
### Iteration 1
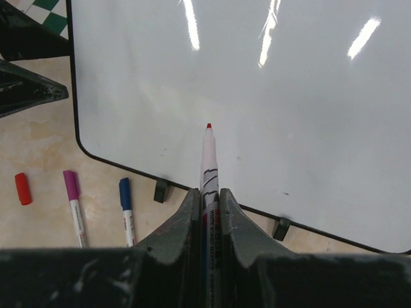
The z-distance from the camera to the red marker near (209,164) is 0.153 m.
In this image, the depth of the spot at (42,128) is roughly 0.402 m.
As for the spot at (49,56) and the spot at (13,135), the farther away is the spot at (13,135).

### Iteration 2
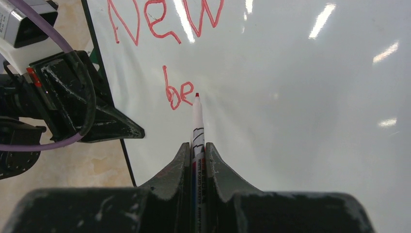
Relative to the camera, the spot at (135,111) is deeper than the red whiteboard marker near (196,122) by 0.085 m.
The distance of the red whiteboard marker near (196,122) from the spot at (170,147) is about 0.110 m.
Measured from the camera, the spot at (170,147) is 0.253 m away.
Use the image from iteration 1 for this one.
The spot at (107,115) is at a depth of 0.326 m.
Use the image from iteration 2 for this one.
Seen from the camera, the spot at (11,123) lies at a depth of 0.258 m.
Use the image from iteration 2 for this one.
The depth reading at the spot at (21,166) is 0.271 m.
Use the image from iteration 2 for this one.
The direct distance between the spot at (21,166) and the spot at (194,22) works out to 0.289 m.
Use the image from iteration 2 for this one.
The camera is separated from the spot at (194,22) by 0.170 m.
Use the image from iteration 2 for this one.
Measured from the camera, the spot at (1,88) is 0.231 m away.
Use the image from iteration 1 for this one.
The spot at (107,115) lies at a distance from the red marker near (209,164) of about 0.213 m.
